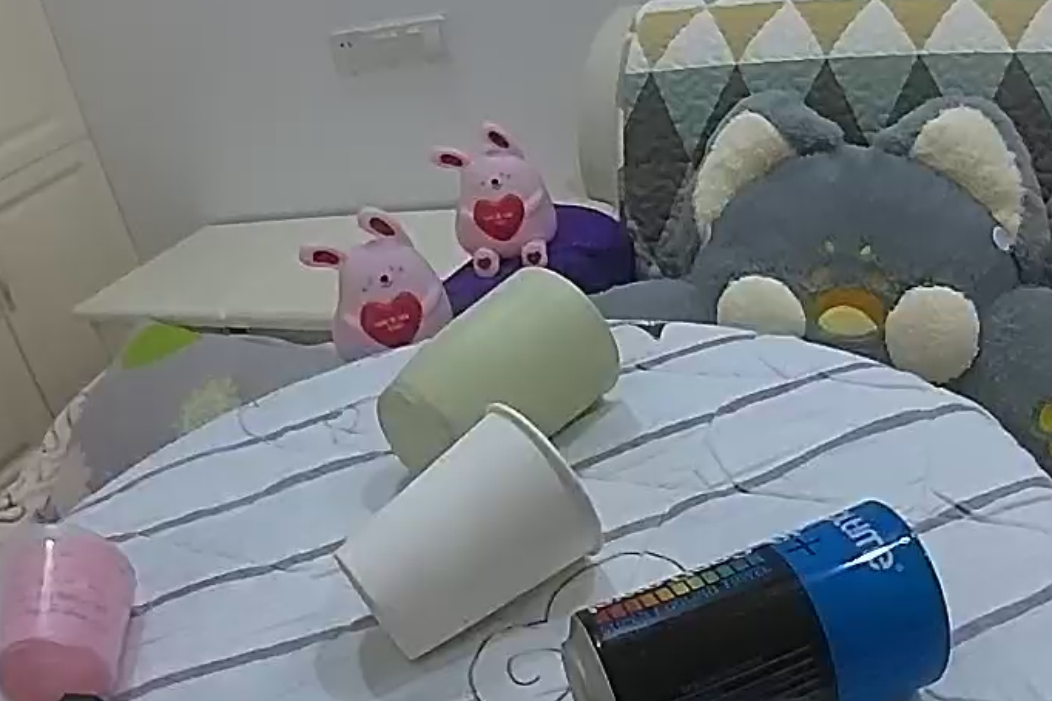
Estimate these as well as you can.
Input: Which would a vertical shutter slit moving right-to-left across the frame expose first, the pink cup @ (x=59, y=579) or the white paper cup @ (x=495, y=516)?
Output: the white paper cup
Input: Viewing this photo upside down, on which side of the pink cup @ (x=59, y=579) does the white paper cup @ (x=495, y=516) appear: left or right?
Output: left
